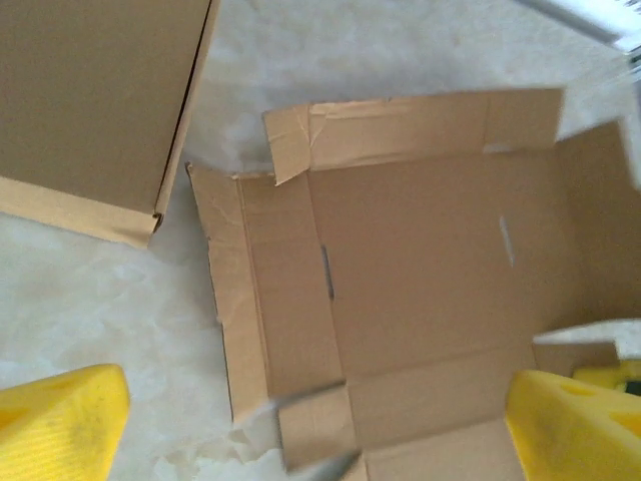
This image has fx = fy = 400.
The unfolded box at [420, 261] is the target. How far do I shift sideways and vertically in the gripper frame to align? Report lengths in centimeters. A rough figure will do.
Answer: 8cm to the right / 7cm down
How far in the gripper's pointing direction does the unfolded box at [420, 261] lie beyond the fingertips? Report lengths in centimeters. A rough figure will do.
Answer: 19cm
